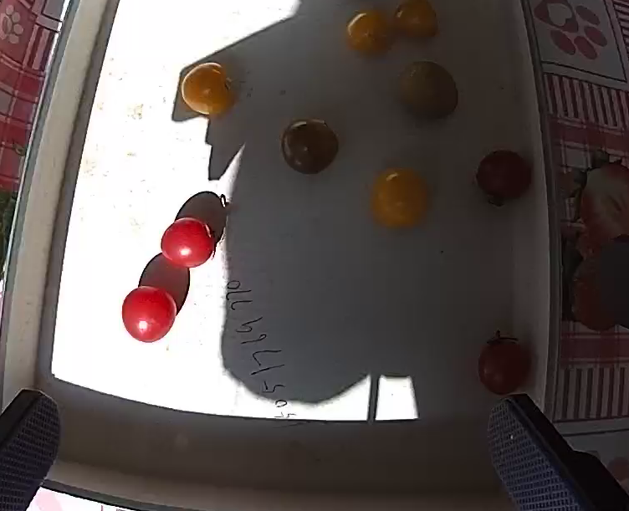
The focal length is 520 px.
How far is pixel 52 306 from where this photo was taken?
0.20 m

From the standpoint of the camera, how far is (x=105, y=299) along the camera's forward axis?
20.0 cm

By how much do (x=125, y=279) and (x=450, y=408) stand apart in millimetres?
143

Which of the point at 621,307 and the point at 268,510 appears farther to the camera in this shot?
the point at 268,510

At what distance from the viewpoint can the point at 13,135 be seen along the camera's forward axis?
199 mm

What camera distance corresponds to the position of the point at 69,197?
20.8cm

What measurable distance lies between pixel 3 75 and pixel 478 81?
8.67 inches

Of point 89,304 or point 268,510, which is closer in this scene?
point 268,510

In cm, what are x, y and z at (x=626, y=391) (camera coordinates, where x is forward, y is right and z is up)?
(20.8, 15.0, -6.5)

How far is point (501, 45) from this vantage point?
0.762ft

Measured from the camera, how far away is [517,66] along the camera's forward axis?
218 millimetres

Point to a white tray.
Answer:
[309, 462]

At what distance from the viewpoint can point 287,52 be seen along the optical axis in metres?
0.23

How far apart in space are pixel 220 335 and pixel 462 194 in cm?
11.8

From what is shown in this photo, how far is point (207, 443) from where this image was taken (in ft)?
0.63

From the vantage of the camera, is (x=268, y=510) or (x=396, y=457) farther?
(x=396, y=457)

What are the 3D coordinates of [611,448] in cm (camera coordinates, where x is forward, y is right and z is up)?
(20.3, 14.2, -9.1)

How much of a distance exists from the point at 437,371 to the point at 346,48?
0.490 ft
